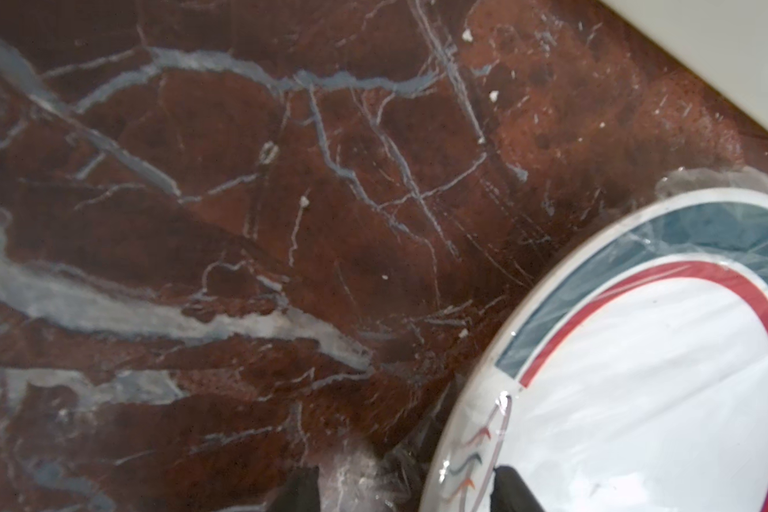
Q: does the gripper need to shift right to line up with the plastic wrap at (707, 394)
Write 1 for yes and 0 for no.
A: 1
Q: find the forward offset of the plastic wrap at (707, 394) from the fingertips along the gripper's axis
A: 38 millimeters
